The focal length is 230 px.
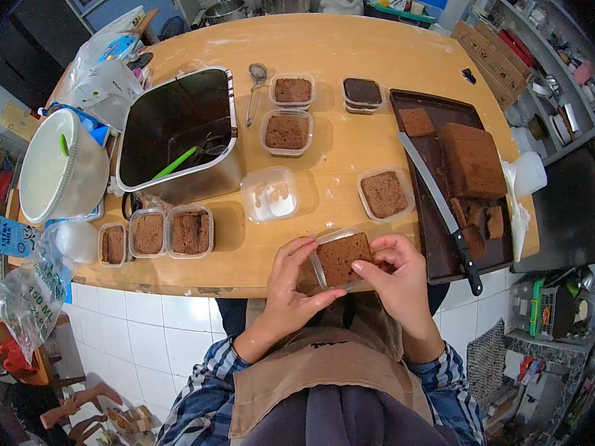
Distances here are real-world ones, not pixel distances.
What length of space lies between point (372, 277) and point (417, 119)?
0.317 meters

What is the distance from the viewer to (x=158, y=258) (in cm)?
34.6

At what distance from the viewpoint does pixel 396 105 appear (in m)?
0.364

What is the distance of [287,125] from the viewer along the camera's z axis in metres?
0.333

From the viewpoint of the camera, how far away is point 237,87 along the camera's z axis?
418 millimetres

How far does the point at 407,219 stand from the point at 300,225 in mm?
173

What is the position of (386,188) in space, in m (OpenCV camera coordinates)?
(0.131, -0.051, 0.314)

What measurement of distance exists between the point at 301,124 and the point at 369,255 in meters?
0.219

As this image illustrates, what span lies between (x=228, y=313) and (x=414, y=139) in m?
0.555

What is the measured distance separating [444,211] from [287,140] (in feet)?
0.904

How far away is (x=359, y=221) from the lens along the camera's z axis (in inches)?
13.58

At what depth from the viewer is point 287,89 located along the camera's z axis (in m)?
0.349

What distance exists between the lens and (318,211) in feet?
1.149

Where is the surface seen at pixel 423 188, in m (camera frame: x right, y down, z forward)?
(0.205, -0.056, 0.330)

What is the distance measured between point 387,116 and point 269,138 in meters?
0.229

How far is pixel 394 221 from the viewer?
34.2cm

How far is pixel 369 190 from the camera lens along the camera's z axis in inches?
12.36

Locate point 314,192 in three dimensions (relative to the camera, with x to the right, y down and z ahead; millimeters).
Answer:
(27, -48, 356)
